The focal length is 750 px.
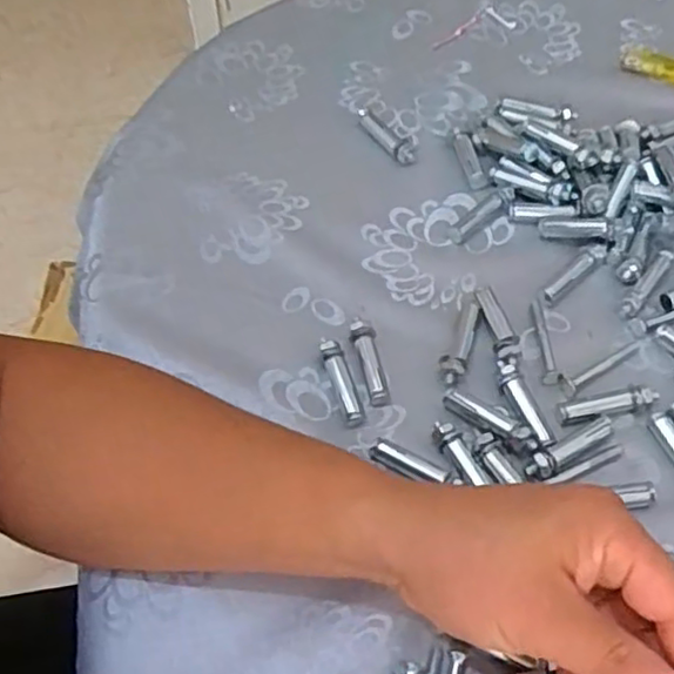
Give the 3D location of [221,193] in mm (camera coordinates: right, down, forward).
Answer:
(-77, -96, 507)

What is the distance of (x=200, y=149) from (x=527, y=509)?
35.4 cm

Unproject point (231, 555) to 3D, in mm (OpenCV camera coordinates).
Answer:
(-46, 96, 326)

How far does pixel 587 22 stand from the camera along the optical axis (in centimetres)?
59.2

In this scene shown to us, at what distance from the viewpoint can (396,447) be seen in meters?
0.40

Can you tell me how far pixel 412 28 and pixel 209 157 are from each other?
19.7 cm

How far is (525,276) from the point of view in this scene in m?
0.46

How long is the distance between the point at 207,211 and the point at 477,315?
0.19 m

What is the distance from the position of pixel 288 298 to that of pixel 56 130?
1.31 metres

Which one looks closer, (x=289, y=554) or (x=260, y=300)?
(x=289, y=554)

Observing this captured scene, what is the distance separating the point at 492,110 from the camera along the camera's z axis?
21.01 inches

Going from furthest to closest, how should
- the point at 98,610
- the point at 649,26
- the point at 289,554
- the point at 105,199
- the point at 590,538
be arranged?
the point at 649,26, the point at 105,199, the point at 98,610, the point at 289,554, the point at 590,538

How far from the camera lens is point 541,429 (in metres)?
0.40

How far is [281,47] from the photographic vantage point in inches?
23.02

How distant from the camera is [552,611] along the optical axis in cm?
26.3

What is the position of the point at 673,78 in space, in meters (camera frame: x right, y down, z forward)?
(0.244, -0.187, 0.555)

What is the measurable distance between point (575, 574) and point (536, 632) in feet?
0.09

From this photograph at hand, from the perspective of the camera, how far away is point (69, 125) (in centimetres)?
159.8

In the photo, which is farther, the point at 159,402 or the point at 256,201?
the point at 256,201

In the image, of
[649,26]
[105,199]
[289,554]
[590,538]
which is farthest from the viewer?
[649,26]

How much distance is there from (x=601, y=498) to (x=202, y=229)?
0.31 metres

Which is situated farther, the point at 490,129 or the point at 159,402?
the point at 490,129

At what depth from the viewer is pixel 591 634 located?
0.26 metres
